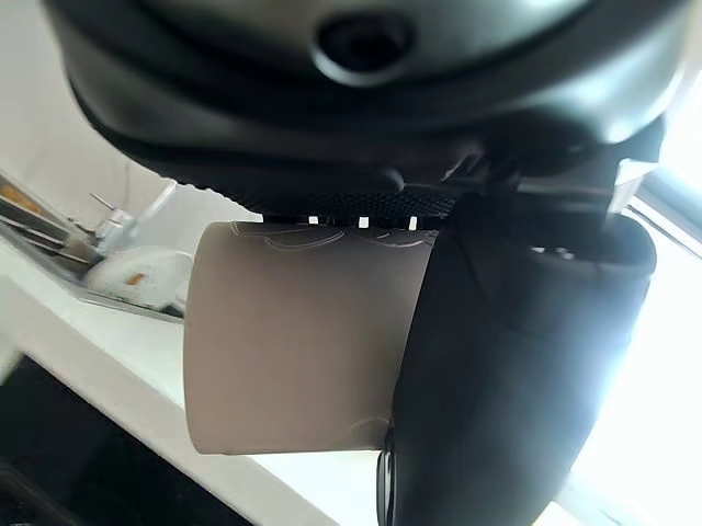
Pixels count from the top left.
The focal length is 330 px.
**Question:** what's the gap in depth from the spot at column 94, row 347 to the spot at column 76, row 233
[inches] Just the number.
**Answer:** 14.9

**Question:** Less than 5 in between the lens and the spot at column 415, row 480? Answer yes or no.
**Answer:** yes

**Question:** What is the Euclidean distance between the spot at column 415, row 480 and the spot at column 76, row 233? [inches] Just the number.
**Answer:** 33.4

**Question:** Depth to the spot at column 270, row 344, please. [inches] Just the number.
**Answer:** 3.3

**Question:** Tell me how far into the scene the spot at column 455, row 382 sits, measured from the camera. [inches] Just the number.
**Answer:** 2.5

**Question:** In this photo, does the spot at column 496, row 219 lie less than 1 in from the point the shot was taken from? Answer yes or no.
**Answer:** no

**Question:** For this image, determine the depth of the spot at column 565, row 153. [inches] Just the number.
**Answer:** 2.0

